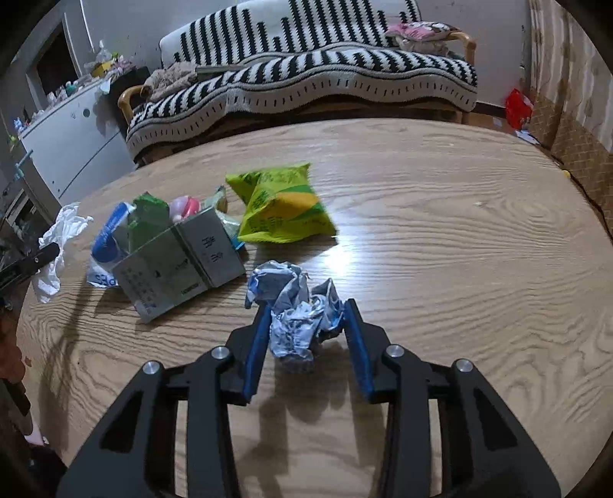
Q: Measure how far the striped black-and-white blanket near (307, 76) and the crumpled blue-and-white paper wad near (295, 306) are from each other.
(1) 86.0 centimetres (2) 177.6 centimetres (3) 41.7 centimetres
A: (1)
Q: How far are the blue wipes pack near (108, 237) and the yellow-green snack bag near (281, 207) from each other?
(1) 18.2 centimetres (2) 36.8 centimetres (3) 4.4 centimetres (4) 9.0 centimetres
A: (1)
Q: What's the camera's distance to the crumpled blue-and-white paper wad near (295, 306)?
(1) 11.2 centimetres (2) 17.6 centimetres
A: (1)
